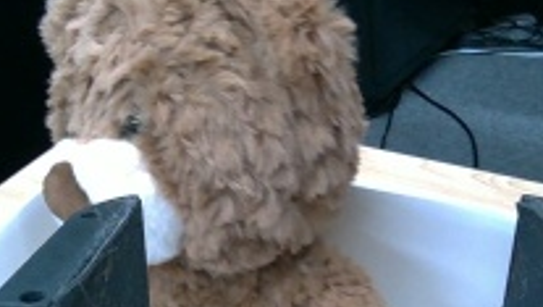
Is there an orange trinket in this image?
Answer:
no
how far between the bear at (253,295) and the surface at (442,145)
If it isn't there, say n/a.
Answer:
The distance is about 1.406 m.
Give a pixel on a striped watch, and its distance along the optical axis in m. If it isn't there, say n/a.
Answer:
n/a
